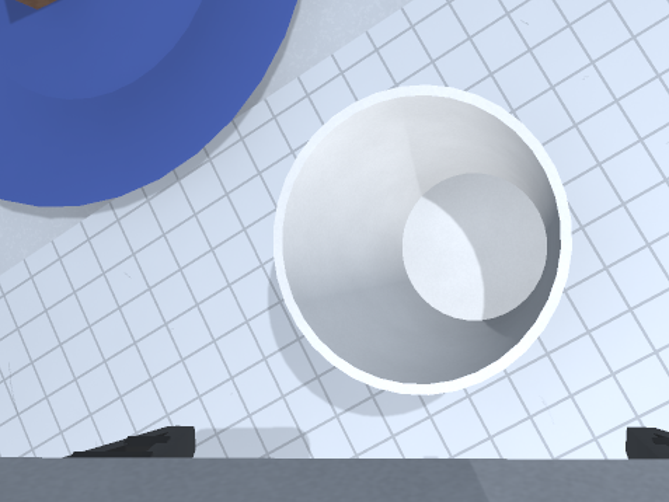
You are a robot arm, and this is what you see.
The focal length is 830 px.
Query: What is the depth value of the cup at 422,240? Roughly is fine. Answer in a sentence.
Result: That's 13 inches.
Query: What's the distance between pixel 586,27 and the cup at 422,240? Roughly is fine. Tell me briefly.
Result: Estimated: 4 inches.
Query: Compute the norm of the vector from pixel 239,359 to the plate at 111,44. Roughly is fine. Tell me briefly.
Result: Around 6 inches, point to point.
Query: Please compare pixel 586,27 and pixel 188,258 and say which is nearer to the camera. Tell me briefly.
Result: Looks like pixel 586,27.
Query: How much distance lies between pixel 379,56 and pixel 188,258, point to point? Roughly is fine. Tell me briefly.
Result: roughly 5 inches
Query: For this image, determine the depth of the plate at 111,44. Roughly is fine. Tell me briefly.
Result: Around 15 inches.
